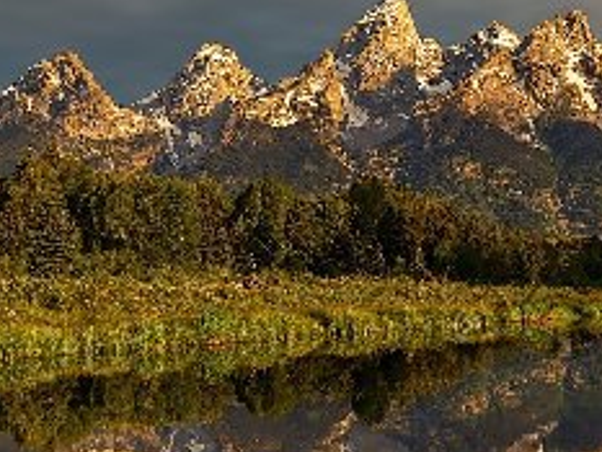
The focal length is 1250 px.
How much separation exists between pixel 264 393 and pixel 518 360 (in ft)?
75.7

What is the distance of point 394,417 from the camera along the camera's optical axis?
179 feet

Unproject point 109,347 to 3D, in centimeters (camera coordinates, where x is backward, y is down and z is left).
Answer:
(-8023, 758, 1180)

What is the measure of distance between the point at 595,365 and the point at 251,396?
975 inches

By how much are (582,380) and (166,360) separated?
24931mm

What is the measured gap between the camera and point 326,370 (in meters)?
71.0

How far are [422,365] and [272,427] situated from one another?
24293 millimetres

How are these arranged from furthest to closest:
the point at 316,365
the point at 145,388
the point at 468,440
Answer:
the point at 316,365 → the point at 145,388 → the point at 468,440

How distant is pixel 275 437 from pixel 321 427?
3328mm

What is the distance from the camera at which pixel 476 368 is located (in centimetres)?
7315

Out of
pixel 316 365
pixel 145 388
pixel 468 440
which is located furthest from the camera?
pixel 316 365

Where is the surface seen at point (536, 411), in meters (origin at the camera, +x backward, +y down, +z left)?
(-55.98, 8.44, -10.62)

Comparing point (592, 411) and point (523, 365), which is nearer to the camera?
point (592, 411)

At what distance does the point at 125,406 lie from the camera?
2231 inches

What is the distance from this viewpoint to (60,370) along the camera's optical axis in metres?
70.6

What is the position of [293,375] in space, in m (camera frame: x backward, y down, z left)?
(-67.98, 8.06, 0.38)

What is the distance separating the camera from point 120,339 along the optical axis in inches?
3201

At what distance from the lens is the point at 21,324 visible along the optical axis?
7949 cm

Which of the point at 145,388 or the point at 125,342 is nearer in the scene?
the point at 145,388

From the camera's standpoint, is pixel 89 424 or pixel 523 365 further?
pixel 523 365

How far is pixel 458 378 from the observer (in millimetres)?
68197

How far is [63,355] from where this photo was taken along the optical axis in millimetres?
77615

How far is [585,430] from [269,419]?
1333cm
